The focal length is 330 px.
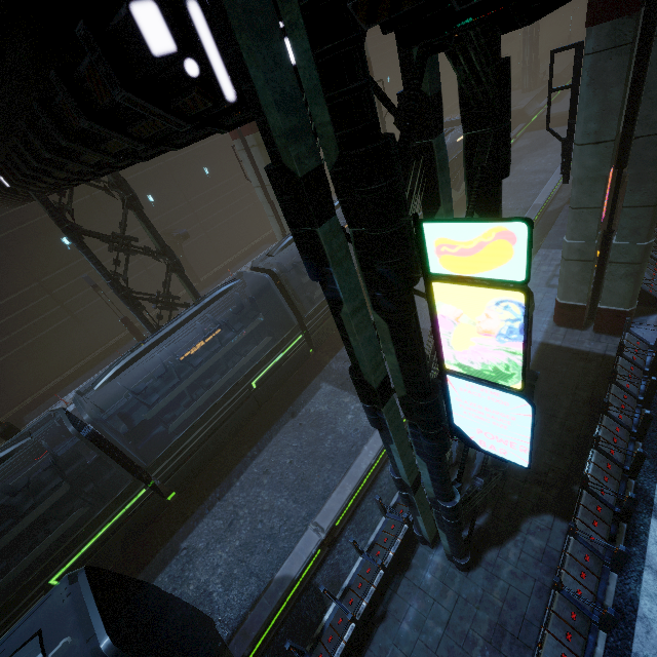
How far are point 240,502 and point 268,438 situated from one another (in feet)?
8.97

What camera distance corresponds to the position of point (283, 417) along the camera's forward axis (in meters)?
15.2

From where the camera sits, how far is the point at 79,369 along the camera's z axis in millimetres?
23359

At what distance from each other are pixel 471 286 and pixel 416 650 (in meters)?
8.78

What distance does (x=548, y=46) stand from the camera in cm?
6938

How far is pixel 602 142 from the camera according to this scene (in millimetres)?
8672

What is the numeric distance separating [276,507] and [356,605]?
17.6ft

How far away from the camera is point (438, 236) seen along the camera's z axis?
264 centimetres

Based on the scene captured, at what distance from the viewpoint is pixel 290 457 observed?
13.5 meters

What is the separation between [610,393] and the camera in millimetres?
9461

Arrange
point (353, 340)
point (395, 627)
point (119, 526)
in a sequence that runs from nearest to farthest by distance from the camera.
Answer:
point (353, 340) → point (395, 627) → point (119, 526)

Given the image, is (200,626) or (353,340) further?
(200,626)

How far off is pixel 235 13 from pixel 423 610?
10.8 m

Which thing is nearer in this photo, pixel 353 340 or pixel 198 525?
pixel 353 340

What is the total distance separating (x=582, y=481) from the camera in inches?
306

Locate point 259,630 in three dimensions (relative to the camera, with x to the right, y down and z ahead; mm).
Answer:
(-1846, 8053, 8750)

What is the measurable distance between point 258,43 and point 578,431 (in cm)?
1186

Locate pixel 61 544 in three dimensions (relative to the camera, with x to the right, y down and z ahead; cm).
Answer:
(-804, 650, 988)

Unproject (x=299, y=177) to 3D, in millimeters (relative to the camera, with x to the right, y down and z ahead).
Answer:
(-268, -1389, 3014)

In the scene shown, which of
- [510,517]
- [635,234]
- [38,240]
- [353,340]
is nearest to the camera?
[353,340]

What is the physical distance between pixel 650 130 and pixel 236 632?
1667 cm

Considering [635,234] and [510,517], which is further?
[635,234]

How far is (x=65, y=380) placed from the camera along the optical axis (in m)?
22.7
